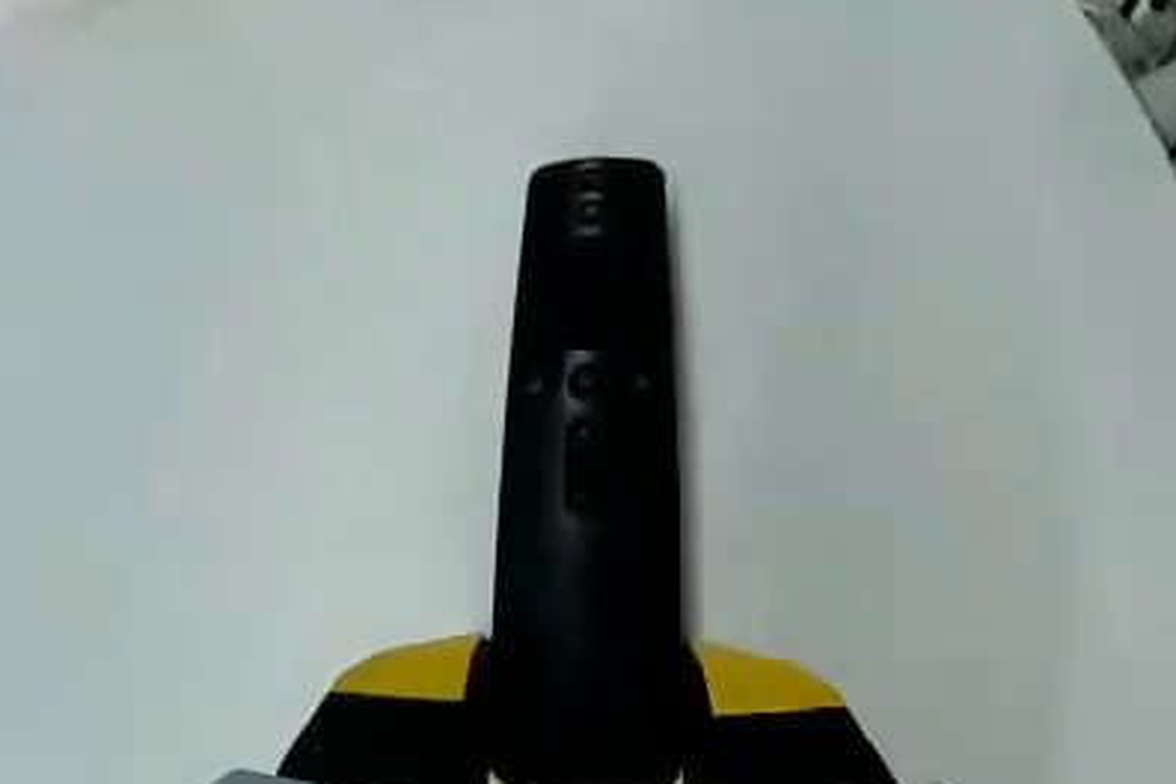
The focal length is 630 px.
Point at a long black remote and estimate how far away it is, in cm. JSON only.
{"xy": [583, 666], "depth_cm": 9.9}
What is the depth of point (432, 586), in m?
0.128
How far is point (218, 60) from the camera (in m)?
0.213
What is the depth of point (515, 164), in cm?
18.1
